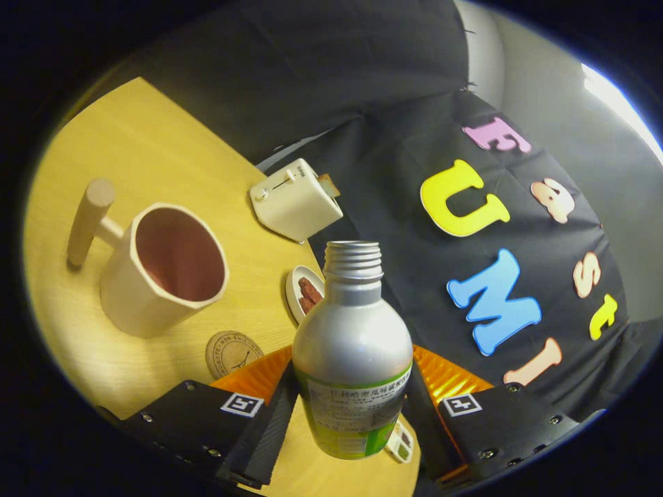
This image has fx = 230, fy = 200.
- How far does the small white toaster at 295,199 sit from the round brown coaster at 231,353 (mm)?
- About 346mm
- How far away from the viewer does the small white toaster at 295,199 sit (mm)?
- About 449mm
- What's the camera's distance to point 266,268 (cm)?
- About 40.6cm
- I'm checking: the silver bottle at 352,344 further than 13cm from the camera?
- No
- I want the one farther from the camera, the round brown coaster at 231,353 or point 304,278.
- Point 304,278
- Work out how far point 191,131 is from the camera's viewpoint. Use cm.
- About 43.3cm
